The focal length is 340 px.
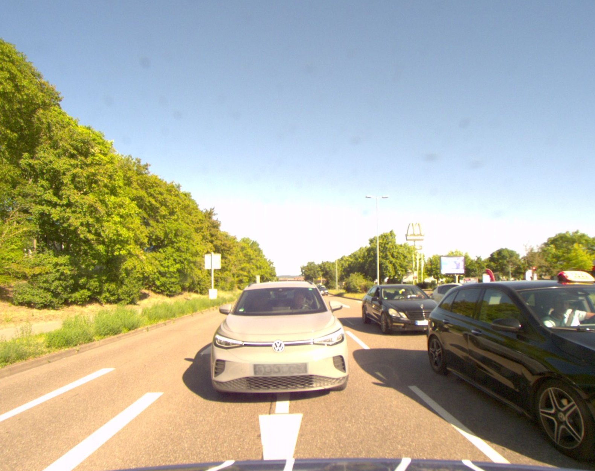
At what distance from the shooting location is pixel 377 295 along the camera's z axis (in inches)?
460

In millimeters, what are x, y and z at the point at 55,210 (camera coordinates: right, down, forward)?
(-9839, -941, 14069)

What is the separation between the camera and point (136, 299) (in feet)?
69.0

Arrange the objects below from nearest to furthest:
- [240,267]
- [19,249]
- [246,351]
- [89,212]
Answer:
[246,351] < [89,212] < [19,249] < [240,267]

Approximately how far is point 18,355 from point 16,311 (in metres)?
9.02

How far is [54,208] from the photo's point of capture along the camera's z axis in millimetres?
14870

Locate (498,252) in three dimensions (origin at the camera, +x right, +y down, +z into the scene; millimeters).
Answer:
(37575, 3422, 65343)

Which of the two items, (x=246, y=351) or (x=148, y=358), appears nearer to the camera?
(x=246, y=351)

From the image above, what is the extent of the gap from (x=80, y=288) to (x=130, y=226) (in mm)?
4723

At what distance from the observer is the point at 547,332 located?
4420 mm

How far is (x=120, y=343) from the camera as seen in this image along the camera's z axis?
10270mm

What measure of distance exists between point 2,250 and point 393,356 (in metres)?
16.7

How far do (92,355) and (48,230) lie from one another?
8.52m

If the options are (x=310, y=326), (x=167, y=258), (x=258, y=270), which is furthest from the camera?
(x=258, y=270)

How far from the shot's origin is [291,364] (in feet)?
13.0

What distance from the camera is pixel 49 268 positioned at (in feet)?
47.3

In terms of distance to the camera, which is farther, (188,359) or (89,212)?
(89,212)

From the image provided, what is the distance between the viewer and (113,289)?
1860 cm

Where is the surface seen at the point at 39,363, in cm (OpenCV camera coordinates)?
(-564, 278, 704)

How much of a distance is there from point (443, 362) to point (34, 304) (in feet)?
52.4

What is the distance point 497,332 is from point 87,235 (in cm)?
1685

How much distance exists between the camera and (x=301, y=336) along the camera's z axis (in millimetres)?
4349

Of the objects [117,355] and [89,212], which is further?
[89,212]
